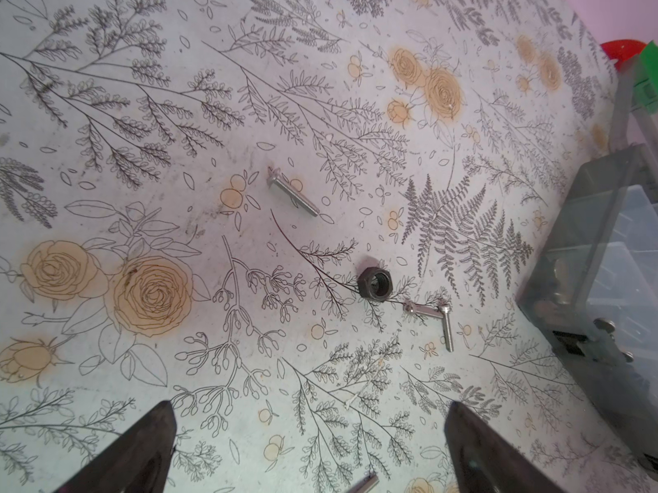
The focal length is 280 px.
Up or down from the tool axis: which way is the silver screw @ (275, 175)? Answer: up
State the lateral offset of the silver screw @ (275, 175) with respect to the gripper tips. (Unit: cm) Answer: 2.4 cm to the left
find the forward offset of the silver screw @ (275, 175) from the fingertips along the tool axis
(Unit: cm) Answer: 10.8 cm
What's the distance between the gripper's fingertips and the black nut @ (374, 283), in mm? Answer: 110 mm
